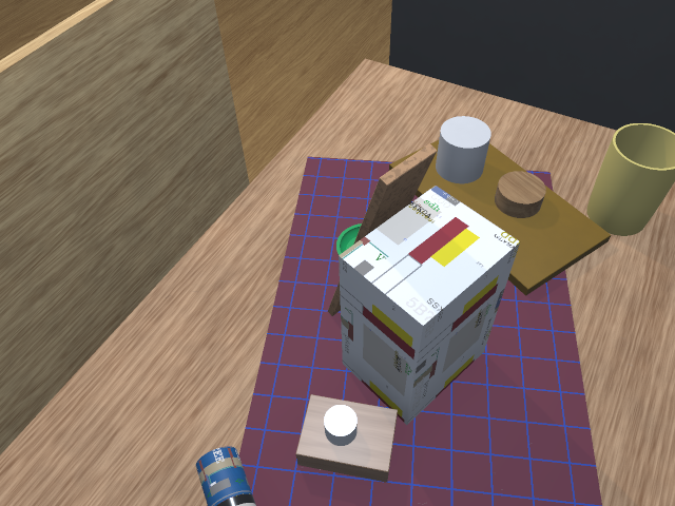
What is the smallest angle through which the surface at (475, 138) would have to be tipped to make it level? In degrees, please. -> 0°
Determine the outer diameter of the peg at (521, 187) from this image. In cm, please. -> 4.9cm
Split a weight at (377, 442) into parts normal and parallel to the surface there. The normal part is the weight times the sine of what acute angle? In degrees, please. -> 90°
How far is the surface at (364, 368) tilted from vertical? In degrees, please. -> 0°
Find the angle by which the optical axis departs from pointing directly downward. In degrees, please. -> 39°
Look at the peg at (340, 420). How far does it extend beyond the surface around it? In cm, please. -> 1.9cm
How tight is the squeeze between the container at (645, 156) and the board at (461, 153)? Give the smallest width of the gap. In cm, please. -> 0.9cm
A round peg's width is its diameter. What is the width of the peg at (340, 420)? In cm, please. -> 2.5cm
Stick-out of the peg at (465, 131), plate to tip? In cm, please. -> 5.1cm
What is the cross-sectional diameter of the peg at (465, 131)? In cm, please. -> 5.4cm
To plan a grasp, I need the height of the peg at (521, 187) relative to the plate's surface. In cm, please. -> 2.2cm
